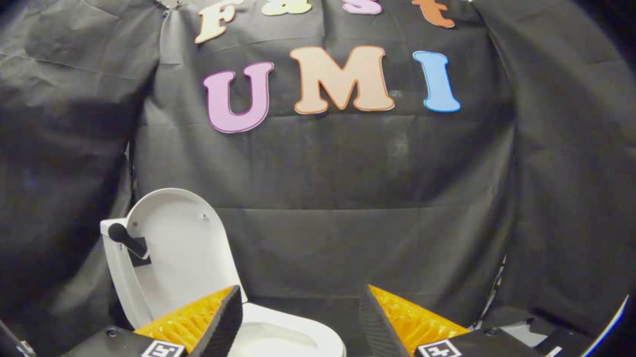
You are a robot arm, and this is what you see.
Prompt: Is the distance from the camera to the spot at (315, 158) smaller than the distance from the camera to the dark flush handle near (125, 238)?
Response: no

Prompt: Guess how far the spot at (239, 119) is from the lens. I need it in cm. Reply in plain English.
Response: The estimated depth of the spot at (239, 119) from the camera is 86.3 cm.

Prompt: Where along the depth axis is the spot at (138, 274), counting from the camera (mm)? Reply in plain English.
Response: The camera is separated from the spot at (138, 274) by 396 mm.

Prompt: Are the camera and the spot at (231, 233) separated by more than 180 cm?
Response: no

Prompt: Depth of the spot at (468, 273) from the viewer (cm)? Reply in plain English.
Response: Along the camera's viewing axis, the spot at (468, 273) is 79.3 cm out.

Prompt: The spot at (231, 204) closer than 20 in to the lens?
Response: no

